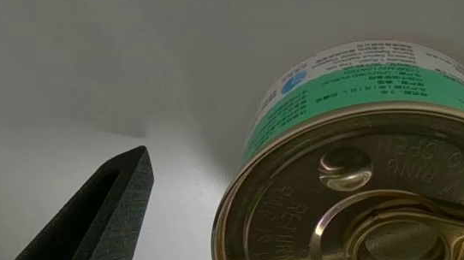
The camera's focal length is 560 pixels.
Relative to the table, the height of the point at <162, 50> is 0.0 cm.
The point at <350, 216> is 3.6 cm above the table.
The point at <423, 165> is 3.6 cm above the table.
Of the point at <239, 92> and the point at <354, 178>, the point at <354, 178> is higher.
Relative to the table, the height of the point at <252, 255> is 3.6 cm.
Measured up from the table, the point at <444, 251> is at 3.7 cm.
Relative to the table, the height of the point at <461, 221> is 3.7 cm.
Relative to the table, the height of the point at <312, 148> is 3.6 cm.
